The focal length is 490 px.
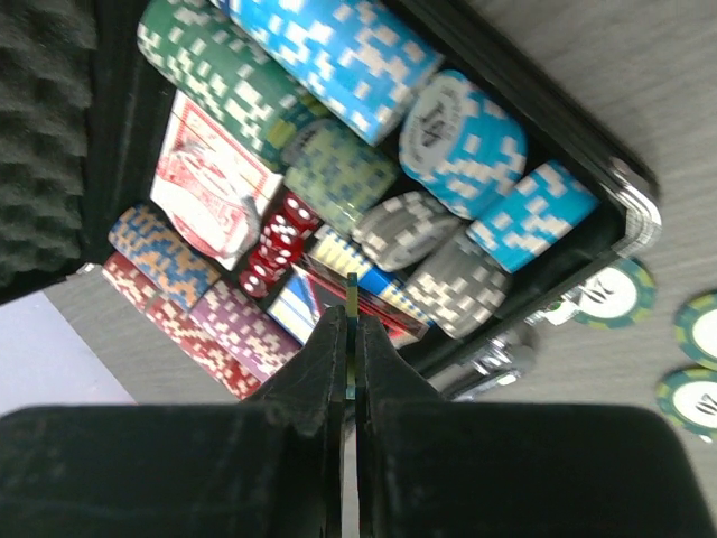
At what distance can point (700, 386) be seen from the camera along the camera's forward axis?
20.2cm

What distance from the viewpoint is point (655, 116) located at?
161 millimetres

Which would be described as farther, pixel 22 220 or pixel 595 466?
pixel 22 220

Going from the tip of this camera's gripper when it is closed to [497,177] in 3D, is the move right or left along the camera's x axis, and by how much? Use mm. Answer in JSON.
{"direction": "right", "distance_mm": 48}

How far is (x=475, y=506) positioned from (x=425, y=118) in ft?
0.540

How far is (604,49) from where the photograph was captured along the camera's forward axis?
0.158m

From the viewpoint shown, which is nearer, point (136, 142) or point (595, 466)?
point (595, 466)

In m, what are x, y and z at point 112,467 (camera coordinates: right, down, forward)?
(-0.016, 0.013, 0.032)

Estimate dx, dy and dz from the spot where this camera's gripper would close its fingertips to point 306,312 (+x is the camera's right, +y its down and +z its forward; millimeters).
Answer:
(-27, 6, 118)

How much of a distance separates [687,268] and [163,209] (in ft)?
0.909

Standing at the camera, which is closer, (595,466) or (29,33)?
(595,466)

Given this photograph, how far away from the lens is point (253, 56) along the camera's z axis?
18.7 centimetres

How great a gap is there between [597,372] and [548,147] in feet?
0.416

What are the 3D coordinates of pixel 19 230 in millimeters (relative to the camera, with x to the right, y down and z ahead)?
(-203, -23, 290)

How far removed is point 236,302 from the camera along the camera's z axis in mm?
293

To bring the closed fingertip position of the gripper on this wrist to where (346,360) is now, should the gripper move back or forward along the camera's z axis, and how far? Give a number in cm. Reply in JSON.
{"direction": "back", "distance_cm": 4.5}

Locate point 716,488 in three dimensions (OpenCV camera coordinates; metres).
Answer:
(0.173, 0.106, 0.230)

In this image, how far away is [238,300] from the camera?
0.964ft

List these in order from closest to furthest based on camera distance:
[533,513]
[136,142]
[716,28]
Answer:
[533,513]
[716,28]
[136,142]

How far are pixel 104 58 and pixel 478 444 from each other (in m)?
0.250

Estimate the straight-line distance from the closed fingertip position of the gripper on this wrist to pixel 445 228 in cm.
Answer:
6.5

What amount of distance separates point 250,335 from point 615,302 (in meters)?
0.196

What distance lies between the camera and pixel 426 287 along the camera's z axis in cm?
18.9

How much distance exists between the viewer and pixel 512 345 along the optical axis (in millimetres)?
226

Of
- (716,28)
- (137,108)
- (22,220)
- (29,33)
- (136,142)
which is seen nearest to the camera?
(716,28)

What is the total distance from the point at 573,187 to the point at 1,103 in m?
0.241

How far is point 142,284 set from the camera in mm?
321
